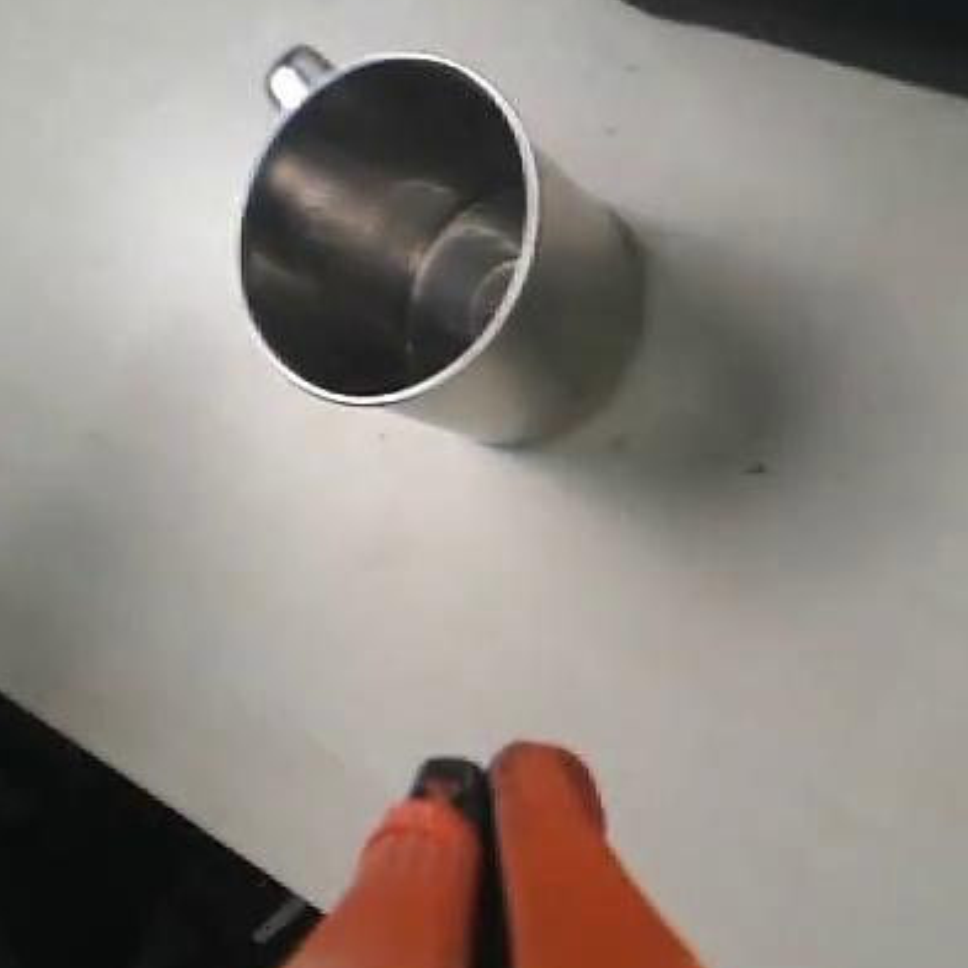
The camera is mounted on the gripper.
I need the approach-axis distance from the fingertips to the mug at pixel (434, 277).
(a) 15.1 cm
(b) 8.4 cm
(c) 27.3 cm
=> (c) 27.3 cm
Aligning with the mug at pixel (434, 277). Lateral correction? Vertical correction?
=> 1.6 cm to the left, 1.2 cm up
